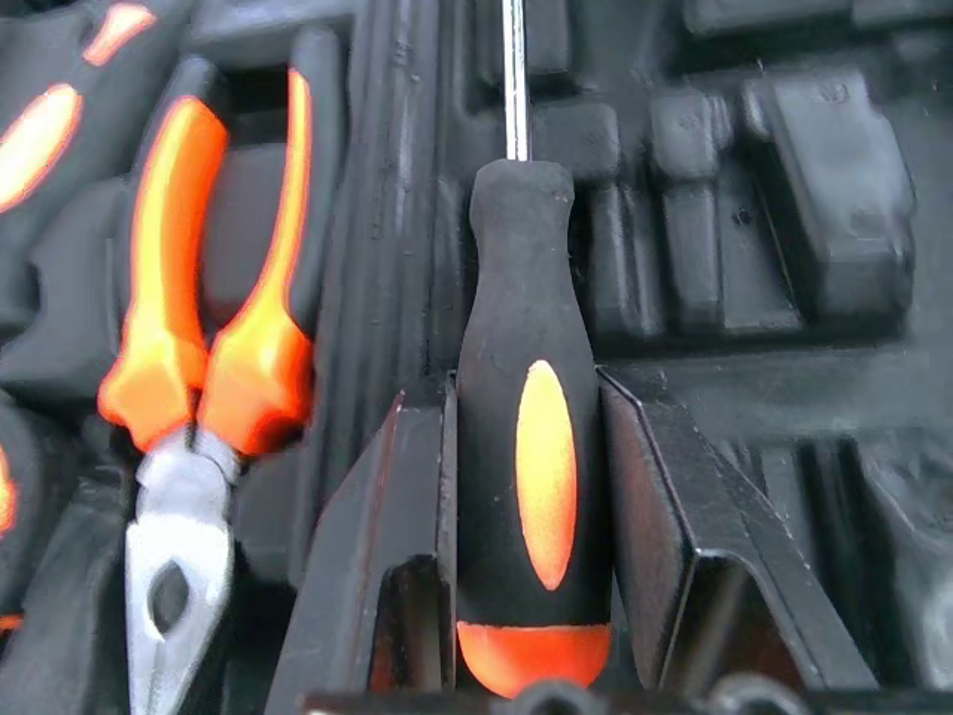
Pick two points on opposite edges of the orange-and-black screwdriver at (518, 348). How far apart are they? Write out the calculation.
True size ≈ 1.9 cm
Edge pixels: (462, 348), (590, 348)
Size in pixels = 590 - 462 = 128 px
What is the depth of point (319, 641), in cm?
5.4
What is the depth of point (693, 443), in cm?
7.1
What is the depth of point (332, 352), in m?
0.108
